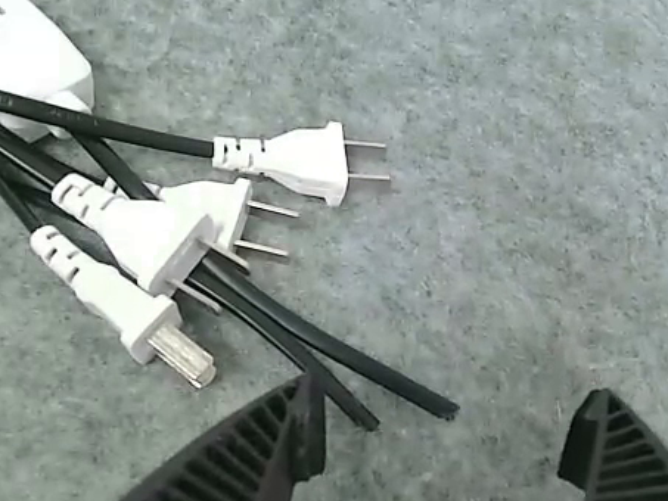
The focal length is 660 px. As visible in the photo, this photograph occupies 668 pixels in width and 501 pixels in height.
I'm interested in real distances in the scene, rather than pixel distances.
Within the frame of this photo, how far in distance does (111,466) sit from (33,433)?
19 millimetres

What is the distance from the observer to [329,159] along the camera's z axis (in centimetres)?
19.7

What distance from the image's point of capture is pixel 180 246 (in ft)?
0.547

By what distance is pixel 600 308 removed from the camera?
0.199 metres

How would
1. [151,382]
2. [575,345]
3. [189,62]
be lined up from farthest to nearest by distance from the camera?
[189,62]
[575,345]
[151,382]

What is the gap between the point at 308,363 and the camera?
0.170 m

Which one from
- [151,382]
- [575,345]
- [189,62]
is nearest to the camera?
[151,382]

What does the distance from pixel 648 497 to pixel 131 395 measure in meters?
0.118

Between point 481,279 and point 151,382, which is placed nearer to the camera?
point 151,382

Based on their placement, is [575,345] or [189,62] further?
[189,62]

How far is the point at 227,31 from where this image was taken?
225 millimetres

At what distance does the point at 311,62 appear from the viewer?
225mm

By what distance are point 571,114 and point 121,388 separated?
0.574 feet

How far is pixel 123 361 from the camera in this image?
167mm

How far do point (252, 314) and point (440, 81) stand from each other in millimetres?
112

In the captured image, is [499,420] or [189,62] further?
[189,62]

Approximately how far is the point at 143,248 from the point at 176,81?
69 millimetres

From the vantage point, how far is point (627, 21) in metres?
0.266

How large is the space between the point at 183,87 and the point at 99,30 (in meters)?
0.032

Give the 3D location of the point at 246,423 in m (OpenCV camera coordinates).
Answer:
(-0.014, 0.029, 0.110)

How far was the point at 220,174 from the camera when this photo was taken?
0.649ft

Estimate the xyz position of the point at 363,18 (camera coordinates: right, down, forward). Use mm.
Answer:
(11, -82, 239)

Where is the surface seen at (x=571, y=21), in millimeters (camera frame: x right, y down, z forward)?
(93, -90, 259)
